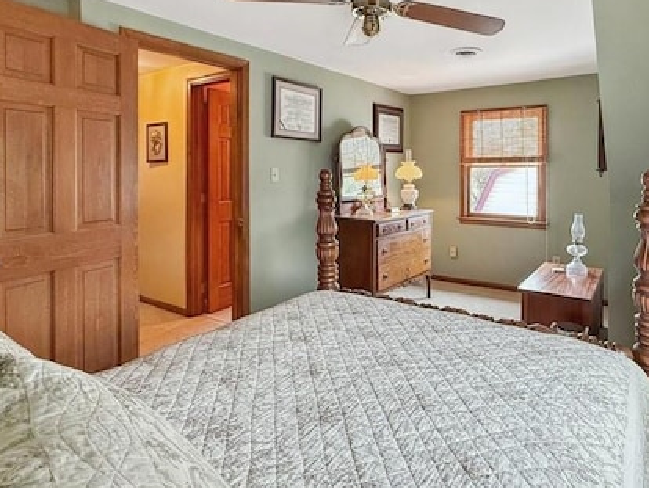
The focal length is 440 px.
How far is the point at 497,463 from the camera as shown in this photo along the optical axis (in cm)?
88

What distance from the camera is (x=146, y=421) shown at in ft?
2.40

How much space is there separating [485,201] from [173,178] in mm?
3248

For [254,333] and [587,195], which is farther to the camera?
[587,195]

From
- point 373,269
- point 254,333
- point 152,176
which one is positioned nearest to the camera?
point 254,333

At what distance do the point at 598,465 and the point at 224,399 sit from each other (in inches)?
35.1

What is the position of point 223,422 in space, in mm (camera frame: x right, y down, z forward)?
(-225, 414, 1119)

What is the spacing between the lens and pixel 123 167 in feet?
8.49

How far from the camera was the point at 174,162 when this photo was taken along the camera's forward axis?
4250mm

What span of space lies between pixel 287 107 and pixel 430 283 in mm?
2507

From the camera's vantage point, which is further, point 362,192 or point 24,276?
point 362,192

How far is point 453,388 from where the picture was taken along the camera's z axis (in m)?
1.19

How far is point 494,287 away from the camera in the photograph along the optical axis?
4.70 m

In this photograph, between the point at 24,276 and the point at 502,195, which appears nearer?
the point at 24,276

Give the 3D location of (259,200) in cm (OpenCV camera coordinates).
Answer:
(-48, -36, 353)

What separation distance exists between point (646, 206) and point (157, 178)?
4.11m

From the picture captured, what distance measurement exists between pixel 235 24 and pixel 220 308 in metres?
2.61

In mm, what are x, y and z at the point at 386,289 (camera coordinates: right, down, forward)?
(581, 393, 3912)

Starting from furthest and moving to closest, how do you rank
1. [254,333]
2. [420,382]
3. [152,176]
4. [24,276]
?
[152,176]
[24,276]
[254,333]
[420,382]

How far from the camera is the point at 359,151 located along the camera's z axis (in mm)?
4258

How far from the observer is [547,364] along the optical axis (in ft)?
4.18

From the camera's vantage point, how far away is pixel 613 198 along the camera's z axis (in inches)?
99.7

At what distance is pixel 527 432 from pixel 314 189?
127 inches
